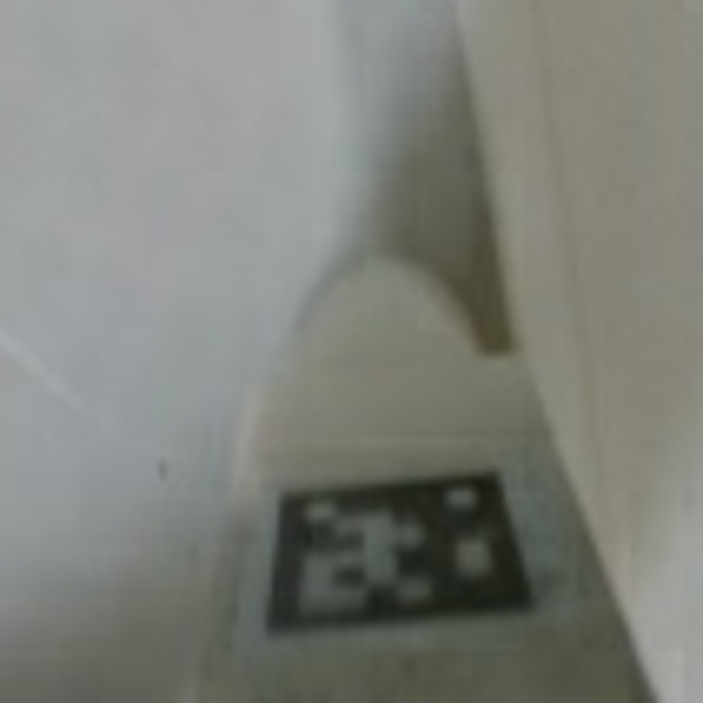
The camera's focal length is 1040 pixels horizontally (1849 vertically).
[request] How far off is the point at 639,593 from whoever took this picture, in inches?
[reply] 4.8in
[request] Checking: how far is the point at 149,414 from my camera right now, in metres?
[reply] 0.145m
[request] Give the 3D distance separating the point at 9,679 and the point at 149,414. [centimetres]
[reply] 3.0cm
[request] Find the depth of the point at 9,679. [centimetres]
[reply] 15.0cm
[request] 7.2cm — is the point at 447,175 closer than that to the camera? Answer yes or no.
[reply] no
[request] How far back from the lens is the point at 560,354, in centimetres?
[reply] 11.9cm
